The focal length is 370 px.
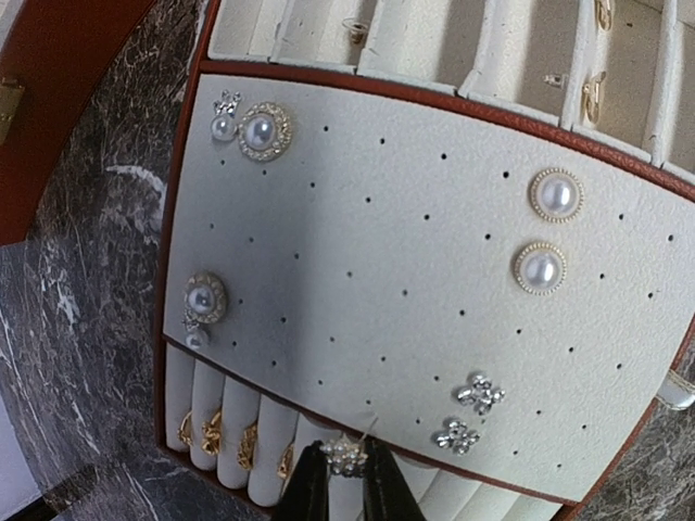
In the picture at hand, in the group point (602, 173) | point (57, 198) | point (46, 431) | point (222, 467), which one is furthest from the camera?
point (46, 431)

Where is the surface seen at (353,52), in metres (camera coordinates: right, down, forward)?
(0.004, -0.061, 0.098)

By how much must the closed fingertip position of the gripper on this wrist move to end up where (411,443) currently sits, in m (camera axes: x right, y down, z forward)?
(0.018, -0.004, 0.001)

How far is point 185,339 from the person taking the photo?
11.4cm

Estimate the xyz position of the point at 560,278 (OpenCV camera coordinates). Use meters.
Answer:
(0.049, 0.004, 0.073)

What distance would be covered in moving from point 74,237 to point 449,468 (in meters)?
0.20

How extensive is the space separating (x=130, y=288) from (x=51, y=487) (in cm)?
40.9

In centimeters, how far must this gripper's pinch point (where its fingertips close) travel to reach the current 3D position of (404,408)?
2.1

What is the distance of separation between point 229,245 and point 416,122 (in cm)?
6.0

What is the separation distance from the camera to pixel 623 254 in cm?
6.6

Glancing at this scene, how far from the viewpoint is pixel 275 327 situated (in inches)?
4.01

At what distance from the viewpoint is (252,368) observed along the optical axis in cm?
10.8

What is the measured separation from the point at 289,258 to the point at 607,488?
142 millimetres

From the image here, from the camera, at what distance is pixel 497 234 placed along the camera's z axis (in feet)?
0.25

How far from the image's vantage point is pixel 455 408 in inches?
3.44

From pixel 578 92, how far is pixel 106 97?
18.6 cm

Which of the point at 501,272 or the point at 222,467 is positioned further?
the point at 222,467

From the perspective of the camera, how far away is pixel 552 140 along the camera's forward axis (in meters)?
0.07

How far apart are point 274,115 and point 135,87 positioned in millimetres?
96

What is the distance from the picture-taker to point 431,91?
3.02 inches

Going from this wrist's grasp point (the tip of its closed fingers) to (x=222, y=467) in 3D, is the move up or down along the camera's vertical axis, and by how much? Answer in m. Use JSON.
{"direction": "down", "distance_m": 0.026}

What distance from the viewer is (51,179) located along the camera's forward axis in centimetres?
17.0

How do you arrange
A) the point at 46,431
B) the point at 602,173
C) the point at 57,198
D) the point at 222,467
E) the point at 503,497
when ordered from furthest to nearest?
1. the point at 46,431
2. the point at 57,198
3. the point at 222,467
4. the point at 503,497
5. the point at 602,173

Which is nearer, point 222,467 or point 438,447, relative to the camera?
point 438,447

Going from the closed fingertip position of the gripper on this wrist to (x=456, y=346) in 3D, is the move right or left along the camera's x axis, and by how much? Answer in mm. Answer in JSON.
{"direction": "right", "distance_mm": 26}

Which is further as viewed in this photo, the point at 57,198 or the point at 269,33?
the point at 57,198

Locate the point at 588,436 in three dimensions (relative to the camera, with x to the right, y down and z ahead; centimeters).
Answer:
(6.5, 4.6, 7.5)
